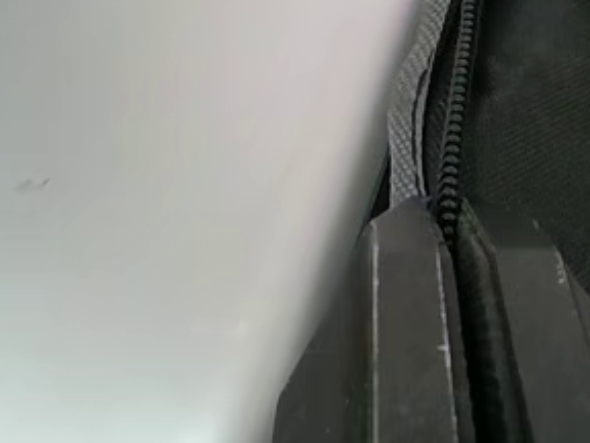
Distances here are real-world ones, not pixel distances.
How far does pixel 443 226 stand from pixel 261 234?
5.2 centimetres

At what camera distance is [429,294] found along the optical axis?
0.234 feet

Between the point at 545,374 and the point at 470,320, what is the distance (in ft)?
0.04

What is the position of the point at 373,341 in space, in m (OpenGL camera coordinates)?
(0.007, -0.010, -0.067)

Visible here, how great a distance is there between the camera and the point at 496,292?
2.78 inches

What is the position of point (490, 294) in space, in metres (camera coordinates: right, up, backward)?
(0.017, -0.006, -0.072)

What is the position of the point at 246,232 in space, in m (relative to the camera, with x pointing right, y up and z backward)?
(-0.008, -0.002, -0.136)

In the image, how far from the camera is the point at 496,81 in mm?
124

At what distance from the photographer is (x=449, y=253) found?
0.08 metres

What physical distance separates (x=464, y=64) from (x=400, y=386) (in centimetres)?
5.9

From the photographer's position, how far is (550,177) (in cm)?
11.4

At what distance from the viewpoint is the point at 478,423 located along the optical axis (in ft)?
0.22

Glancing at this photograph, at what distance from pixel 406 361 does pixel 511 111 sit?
66mm

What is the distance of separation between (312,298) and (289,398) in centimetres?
6.1

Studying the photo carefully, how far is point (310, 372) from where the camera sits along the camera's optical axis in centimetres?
6.8

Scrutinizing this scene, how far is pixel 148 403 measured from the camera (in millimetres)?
121

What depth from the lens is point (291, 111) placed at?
0.15m
